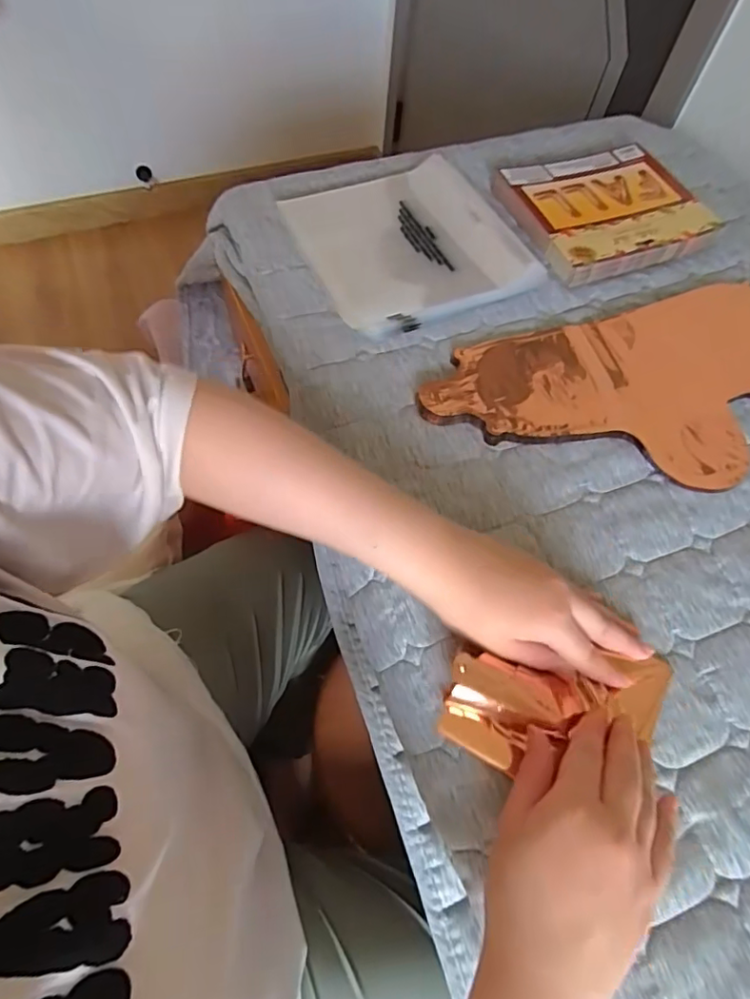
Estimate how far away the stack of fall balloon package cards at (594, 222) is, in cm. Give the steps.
Edges: (493, 178), (721, 225)
Actual size ≈ 26.0 cm
Apparent size = √((721 − 493)² + (225 − 178)²) = 233 px
Focal length ≈ 550 px
Distance = focal length × actual size ÷ apparent size = 550 × 26.0 ÷ 233 = 61.4 cm
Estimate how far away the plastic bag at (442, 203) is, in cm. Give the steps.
Edges: (278, 203), (545, 278)
Actual size ≈ 28.6 cm
Apparent size = √((545 − 278)² + (278 − 203)²) = 277 px
Distance = focal length × actual size ÷ apparent size = 550 × 28.6 ÷ 277 = 56.8 cm
